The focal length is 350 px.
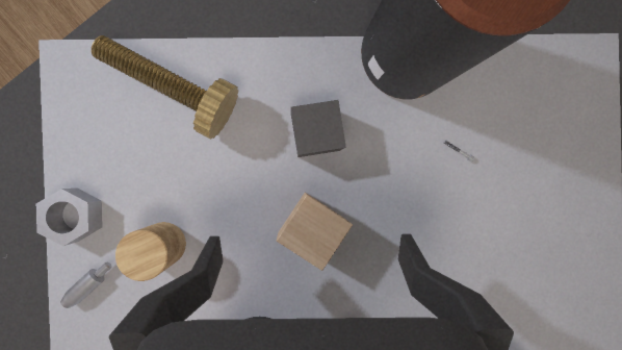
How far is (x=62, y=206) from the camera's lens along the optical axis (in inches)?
9.40

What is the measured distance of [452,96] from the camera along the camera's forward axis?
0.256m

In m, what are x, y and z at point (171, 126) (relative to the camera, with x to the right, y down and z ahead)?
(-0.098, -0.034, 0.246)

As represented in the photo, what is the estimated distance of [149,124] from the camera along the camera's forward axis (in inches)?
9.64

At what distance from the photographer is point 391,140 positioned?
0.833 ft

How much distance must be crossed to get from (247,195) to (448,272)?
6.17 inches

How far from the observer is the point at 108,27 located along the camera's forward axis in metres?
0.244

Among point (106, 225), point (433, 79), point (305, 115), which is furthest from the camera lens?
point (106, 225)

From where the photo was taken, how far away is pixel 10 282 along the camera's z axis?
240mm

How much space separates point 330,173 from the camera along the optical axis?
9.90 inches

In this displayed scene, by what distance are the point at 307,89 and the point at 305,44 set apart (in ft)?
0.104

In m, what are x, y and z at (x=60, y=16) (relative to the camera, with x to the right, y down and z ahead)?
(-0.769, -0.487, 1.082)

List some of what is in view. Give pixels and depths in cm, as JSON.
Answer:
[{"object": "cube", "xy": [313, 231], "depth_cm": 21.6}, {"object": "cylinder", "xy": [150, 251], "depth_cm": 20.8}, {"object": "nut", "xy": [56, 222], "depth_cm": 23.4}, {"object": "plug", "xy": [84, 285], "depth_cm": 23.1}, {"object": "bolt", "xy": [459, 150], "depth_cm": 25.3}, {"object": "can", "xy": [446, 34], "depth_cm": 14.8}]

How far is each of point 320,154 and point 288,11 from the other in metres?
0.104

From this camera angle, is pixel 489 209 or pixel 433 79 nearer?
pixel 433 79

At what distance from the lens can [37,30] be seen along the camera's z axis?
107.8 centimetres

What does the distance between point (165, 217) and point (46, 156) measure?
0.298 ft

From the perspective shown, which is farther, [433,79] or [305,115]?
[305,115]
